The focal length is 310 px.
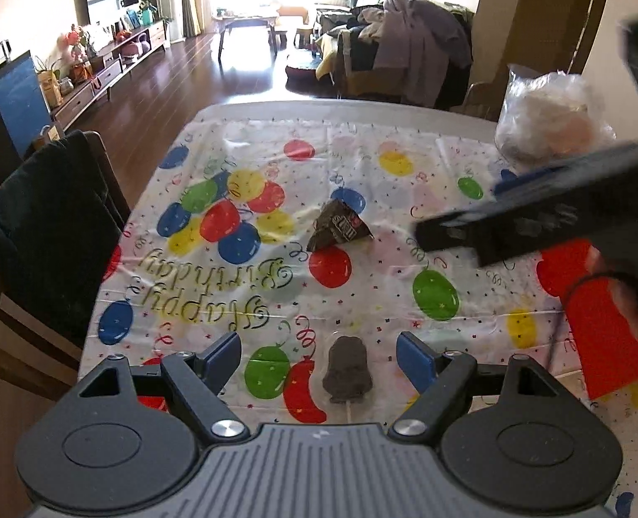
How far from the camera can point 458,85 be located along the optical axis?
1.612 m

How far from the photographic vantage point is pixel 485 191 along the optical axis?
1.248ft

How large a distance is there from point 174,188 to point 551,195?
369 millimetres

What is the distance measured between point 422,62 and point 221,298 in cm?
182.8

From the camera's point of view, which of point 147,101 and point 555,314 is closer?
point 555,314

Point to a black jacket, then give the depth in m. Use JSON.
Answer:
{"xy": [53, 235], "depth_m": 0.369}

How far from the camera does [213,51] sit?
3.003 meters

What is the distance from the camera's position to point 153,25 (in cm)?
257.1

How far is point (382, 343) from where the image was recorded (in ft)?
0.811

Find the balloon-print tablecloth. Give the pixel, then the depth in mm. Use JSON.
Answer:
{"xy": [365, 302], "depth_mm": 270}

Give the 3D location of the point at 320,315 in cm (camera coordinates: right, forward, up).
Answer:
(0.1, 25.9, -4.8)

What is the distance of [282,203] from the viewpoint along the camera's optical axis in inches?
13.19

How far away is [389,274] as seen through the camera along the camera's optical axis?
28.9 centimetres

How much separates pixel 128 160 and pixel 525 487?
2.159 meters

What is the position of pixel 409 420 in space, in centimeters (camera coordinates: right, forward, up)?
(2.1, 6.2, -3.7)

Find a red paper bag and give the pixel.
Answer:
(601,339)

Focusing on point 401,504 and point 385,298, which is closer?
point 401,504

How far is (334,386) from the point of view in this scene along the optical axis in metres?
0.223

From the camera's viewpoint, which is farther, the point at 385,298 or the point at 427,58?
the point at 427,58

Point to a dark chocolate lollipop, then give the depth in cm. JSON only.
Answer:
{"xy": [346, 370], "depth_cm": 23.0}

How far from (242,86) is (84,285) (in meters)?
2.432
